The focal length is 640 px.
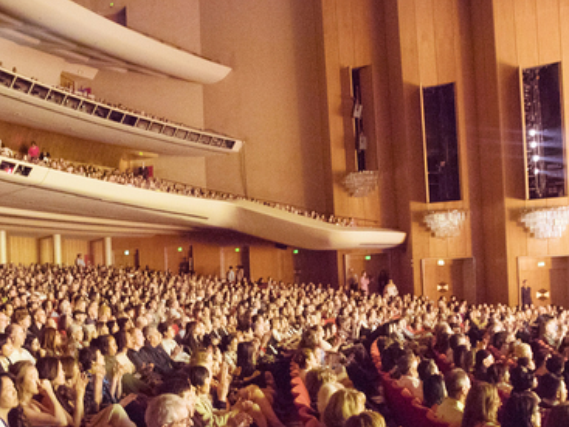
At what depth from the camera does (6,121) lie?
56.8ft

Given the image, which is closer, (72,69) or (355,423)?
(355,423)

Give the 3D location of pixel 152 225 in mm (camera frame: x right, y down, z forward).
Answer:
(-3940, 398, 18901)

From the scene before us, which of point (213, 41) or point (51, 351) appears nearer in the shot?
point (51, 351)

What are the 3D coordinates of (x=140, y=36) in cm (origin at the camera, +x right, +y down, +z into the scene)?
(-394, -472, 1779)

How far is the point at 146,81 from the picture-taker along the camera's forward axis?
2116 cm

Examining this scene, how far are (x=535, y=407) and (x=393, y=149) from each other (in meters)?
16.0

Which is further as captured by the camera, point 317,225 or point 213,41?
point 213,41

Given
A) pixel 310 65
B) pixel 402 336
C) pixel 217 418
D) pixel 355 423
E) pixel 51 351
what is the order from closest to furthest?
1. pixel 355 423
2. pixel 217 418
3. pixel 51 351
4. pixel 402 336
5. pixel 310 65

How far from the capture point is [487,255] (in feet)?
54.5

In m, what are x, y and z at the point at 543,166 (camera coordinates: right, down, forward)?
(6.12, -1.04, 15.91)

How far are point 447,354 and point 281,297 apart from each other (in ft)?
20.4

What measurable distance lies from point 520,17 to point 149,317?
12.9 metres

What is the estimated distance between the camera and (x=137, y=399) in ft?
12.0

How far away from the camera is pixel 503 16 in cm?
1626

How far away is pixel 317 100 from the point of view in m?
20.3

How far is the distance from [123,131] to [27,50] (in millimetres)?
3417

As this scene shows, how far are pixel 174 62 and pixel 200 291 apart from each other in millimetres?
8426

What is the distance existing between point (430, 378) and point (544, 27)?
1421cm

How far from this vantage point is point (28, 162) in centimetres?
1216

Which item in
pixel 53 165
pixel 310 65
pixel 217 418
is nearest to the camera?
pixel 217 418

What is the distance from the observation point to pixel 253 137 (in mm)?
20856

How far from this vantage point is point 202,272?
70.0ft
